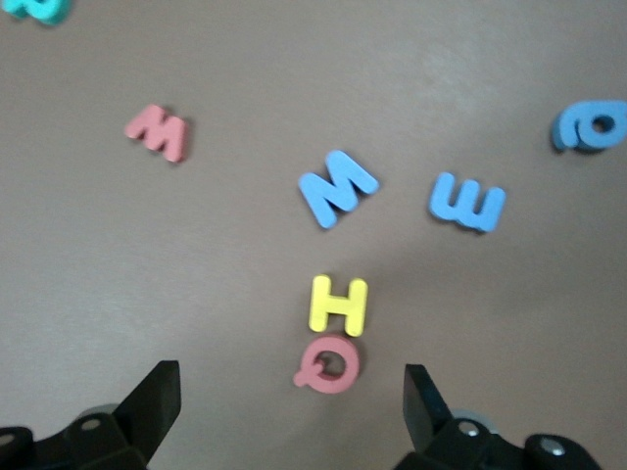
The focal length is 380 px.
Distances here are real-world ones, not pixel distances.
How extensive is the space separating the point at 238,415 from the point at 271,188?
5.39 inches

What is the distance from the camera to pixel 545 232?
206mm

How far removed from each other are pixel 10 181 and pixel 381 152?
228mm

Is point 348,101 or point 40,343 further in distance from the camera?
point 40,343

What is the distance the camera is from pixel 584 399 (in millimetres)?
208

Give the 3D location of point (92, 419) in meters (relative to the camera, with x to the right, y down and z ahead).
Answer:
(-0.063, 0.050, 0.105)

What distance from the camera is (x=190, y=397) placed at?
0.751 ft

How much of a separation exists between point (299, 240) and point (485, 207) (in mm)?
103

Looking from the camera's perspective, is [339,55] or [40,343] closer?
[339,55]

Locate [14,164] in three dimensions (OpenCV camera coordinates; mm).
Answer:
(-187, -46, 233)

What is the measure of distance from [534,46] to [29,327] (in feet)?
1.11

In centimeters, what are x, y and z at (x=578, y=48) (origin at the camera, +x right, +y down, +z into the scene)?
(13.9, -10.2, 20.1)

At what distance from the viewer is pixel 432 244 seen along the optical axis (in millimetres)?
212

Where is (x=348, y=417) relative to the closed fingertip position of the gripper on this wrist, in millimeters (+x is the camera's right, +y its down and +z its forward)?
(29, 42, 56)

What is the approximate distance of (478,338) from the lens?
212 mm

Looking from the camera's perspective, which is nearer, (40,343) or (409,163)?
(409,163)

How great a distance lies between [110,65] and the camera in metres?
0.22

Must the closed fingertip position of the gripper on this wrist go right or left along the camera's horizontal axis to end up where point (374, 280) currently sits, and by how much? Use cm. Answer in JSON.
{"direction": "right", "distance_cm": 4.3}

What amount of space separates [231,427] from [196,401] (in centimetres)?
2.6

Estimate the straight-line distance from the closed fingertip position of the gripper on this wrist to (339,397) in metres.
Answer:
0.07

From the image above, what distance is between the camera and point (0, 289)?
237mm

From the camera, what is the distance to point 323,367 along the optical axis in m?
0.22

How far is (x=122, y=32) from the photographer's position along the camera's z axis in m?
0.22

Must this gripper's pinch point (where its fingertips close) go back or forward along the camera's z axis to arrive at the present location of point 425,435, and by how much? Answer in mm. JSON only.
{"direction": "back", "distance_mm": 46}

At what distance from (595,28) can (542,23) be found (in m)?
0.03
